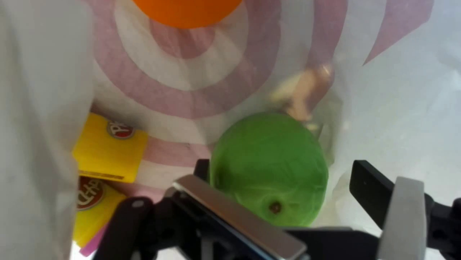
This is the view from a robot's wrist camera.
The yellow packet seen at 109,148: how wide in millimeters? Tell me briefly. Somewhere near 40 millimetres.
From where the camera stands, is the yellow packet seen at 109,148 or the round green ball-like fruit seen at 269,170 closer? Answer in a sentence. Pretty sure it's the round green ball-like fruit.
